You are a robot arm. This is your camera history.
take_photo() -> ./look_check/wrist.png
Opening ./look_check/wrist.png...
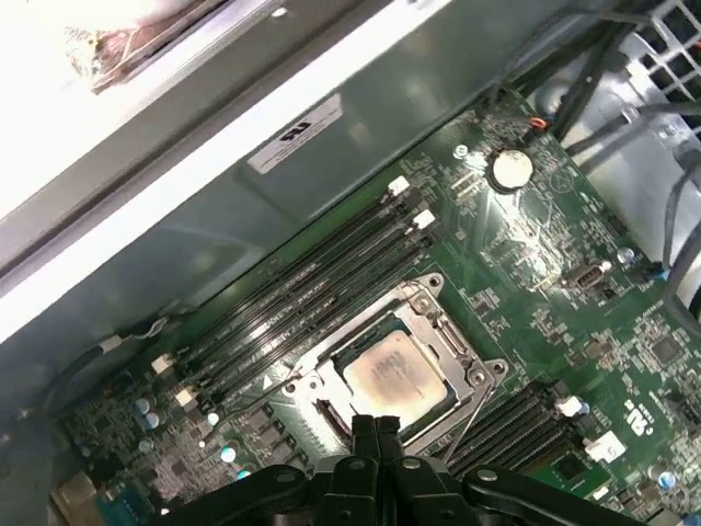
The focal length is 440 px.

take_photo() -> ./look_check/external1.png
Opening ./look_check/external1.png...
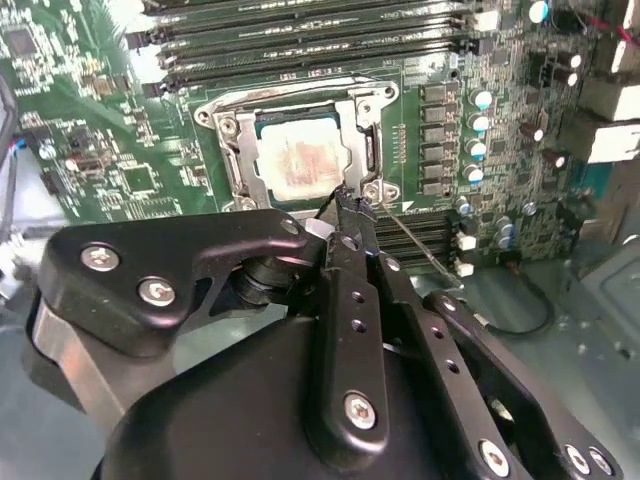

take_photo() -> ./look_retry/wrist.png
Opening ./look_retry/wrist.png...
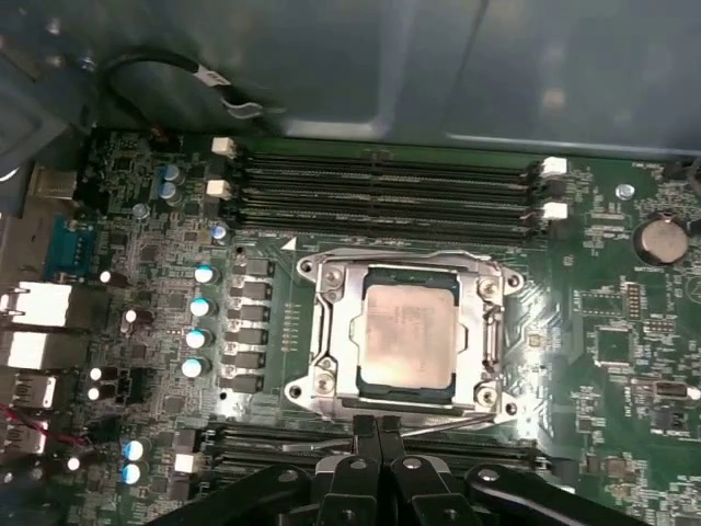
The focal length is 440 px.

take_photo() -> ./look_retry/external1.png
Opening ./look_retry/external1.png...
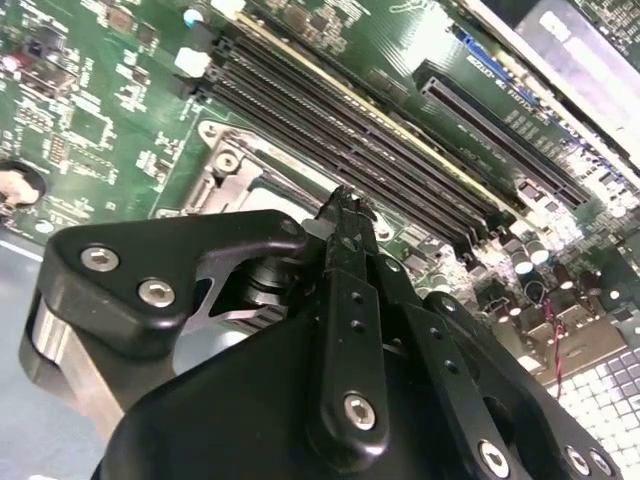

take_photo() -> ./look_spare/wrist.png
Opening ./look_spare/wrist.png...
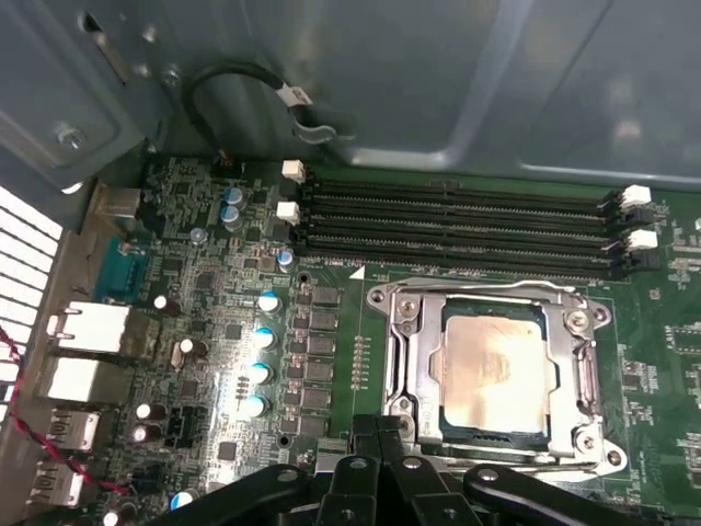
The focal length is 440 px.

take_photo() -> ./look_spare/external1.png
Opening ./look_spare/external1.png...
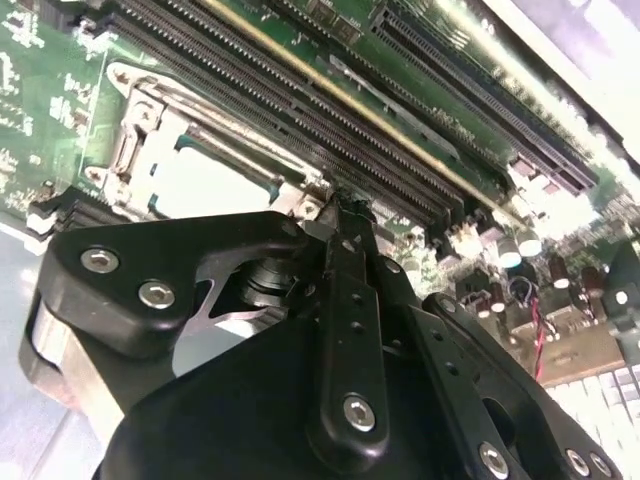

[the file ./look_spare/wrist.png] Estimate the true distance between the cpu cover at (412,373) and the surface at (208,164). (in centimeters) 13.4 centimetres.
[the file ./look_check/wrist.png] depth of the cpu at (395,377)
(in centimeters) 21.9 centimetres.
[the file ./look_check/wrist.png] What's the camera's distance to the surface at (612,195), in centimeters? 23.9 centimetres.
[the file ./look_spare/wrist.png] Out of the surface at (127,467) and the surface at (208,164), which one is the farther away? The surface at (208,164).
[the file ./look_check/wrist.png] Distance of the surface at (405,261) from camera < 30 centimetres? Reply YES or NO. YES.
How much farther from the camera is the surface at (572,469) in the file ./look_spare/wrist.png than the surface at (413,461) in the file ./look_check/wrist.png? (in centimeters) 4.5 centimetres.
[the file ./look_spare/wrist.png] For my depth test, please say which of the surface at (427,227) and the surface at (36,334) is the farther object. The surface at (427,227).
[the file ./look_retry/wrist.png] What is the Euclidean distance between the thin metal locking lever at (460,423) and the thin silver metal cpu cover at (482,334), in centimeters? 3.9 centimetres.
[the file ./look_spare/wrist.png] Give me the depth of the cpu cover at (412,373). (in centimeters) 17.0 centimetres.
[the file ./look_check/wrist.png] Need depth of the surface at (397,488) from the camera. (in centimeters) 10.5 centimetres.
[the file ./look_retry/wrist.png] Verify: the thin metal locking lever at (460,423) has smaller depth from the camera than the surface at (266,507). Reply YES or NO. NO.
